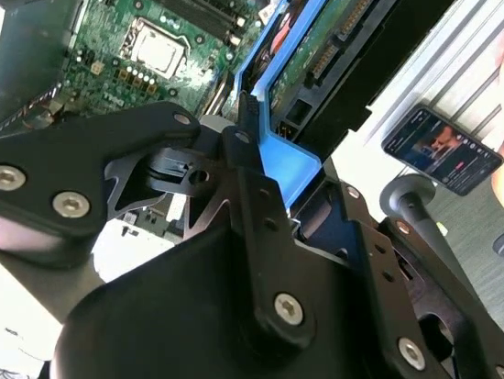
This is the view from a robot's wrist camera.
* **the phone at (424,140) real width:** 3in.
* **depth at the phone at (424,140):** 19in.
